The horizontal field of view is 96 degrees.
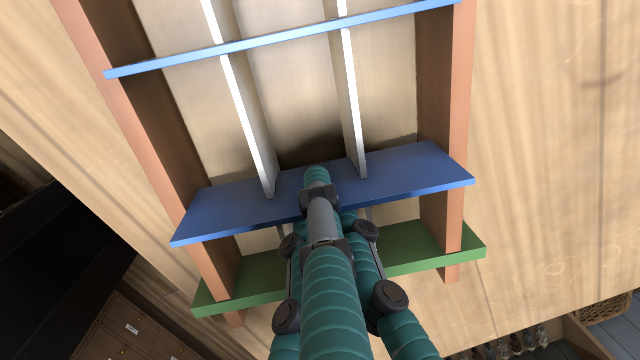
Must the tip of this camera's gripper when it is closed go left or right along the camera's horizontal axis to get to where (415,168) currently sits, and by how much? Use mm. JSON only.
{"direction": "right", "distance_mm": 58}

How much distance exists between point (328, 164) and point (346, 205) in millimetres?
54

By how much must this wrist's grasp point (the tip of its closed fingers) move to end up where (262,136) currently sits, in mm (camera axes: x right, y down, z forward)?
(-38, -41, 10)

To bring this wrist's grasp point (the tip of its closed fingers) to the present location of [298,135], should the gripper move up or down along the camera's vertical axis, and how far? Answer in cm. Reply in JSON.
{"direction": "up", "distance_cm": 4.8}

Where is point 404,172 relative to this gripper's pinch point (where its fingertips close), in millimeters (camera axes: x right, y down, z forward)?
(50, -18, 1)

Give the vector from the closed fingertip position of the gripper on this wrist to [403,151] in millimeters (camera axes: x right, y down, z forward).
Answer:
(57, -33, 26)

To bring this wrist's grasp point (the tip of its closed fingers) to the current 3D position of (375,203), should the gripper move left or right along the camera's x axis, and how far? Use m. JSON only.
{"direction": "right", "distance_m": 0.030}

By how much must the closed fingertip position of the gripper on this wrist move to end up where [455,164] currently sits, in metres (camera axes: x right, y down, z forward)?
(0.080, -0.023, -0.002)

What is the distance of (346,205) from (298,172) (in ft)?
0.19

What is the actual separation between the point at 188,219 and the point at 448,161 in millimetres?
163

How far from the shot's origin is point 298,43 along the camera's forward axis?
0.631ft

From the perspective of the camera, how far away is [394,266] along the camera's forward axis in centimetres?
22.9

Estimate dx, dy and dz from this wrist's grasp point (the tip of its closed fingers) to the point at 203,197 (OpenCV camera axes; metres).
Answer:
(-0.081, -0.001, 0.024)

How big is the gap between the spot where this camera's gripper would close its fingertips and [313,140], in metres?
0.07

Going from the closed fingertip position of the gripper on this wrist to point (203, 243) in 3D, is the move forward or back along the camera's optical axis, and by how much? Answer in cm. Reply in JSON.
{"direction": "forward", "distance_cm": 2.7}

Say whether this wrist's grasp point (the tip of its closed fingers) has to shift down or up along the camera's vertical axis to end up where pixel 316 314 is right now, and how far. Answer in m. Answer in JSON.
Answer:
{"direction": "down", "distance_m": 0.017}

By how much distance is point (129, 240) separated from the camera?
283 millimetres

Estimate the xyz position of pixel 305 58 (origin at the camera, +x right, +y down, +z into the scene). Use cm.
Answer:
(-1.0, -8.2, 19.7)

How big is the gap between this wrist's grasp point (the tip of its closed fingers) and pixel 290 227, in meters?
0.06

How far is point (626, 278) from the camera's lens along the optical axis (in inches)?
15.13
